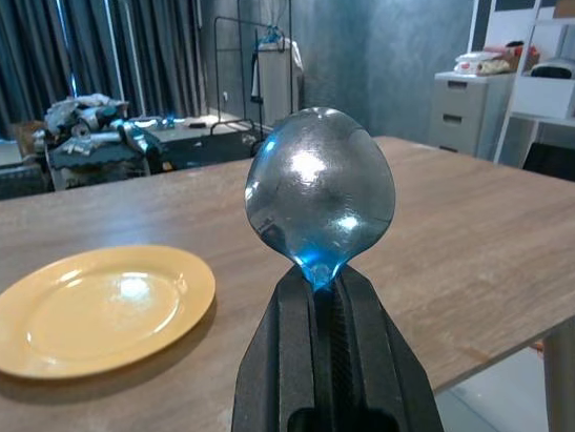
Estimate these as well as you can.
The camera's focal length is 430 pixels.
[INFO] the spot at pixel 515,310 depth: 405 mm
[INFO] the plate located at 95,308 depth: 400 mm
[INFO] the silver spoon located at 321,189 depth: 111 mm
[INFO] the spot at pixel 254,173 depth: 123 mm
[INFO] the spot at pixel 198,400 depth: 305 mm
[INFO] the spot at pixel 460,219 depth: 606 mm
